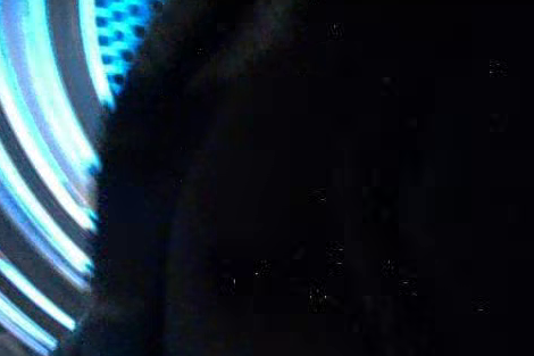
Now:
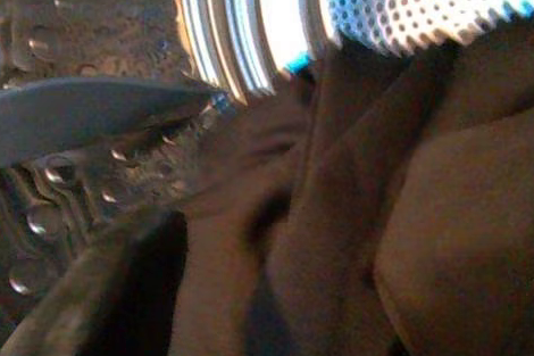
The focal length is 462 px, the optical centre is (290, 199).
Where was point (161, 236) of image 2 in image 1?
on the gripper
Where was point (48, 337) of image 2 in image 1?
on the gripper
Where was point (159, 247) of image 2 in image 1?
on the gripper
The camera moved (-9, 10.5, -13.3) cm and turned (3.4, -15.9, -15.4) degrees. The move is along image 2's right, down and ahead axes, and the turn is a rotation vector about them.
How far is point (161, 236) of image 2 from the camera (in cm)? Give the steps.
Same point in image 1: it moves with the camera, so can't triangulate
Depth: about 7.7 cm
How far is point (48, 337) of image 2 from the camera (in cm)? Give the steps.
Same point in image 1: it moves with the camera, so can't triangulate
Depth: about 5.6 cm
